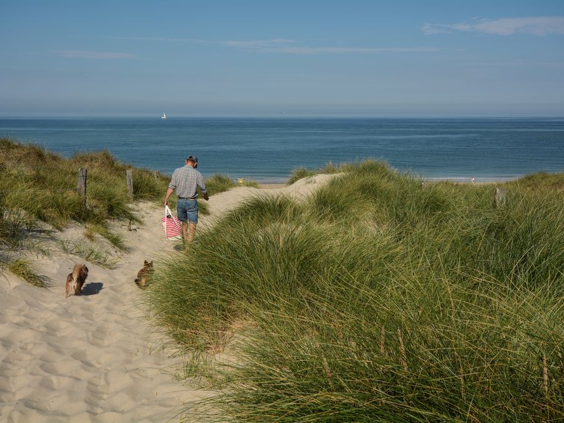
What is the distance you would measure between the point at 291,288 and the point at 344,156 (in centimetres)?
5254

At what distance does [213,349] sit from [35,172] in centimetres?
899

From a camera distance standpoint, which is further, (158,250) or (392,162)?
(392,162)

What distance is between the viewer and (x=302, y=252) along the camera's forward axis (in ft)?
17.6

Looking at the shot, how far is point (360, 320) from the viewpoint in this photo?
3.58 metres

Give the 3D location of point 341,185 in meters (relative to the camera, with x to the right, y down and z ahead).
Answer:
(1.52, -0.67, 12.77)

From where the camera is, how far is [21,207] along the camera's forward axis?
8.74 m

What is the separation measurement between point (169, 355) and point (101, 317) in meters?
1.77

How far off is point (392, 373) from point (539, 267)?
3044 millimetres

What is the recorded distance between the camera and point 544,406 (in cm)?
250

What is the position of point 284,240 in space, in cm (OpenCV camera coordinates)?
(3, 32, 553)

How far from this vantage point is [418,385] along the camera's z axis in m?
2.62

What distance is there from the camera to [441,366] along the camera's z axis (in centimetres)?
274

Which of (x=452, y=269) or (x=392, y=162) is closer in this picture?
(x=452, y=269)

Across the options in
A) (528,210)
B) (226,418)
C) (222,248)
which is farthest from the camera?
(528,210)

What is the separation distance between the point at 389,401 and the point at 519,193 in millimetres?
7556

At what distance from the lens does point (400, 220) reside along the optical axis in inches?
328

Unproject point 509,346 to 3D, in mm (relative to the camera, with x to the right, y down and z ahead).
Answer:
(1333, 791, 2918)

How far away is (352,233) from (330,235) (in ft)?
0.87

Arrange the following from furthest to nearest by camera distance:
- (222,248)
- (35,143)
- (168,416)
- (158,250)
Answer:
1. (35,143)
2. (158,250)
3. (222,248)
4. (168,416)

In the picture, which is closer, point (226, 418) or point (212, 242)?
point (226, 418)

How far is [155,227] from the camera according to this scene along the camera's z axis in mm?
12201

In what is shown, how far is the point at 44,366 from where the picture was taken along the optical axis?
15.9 ft
